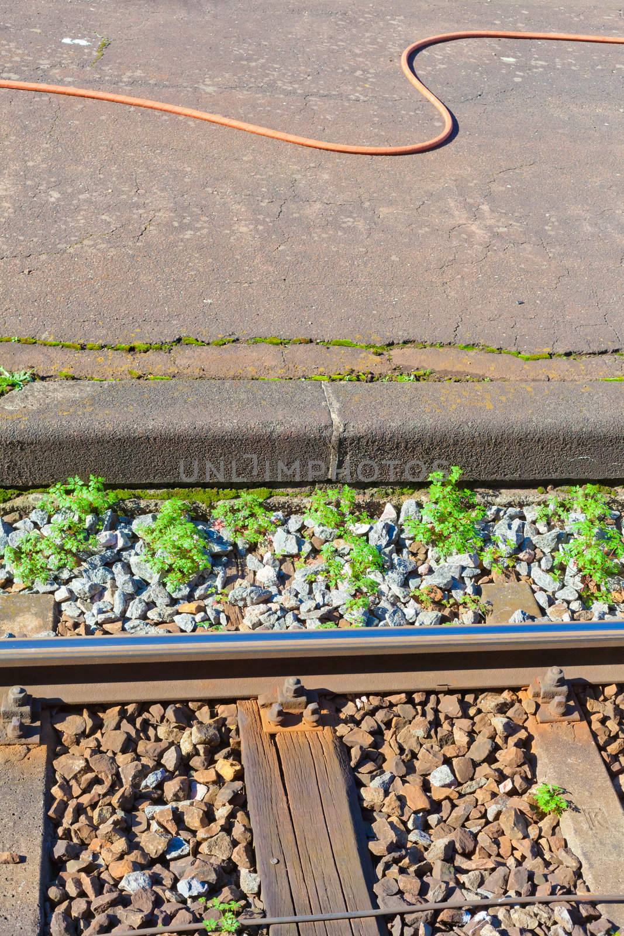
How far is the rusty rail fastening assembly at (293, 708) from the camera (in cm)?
292.6
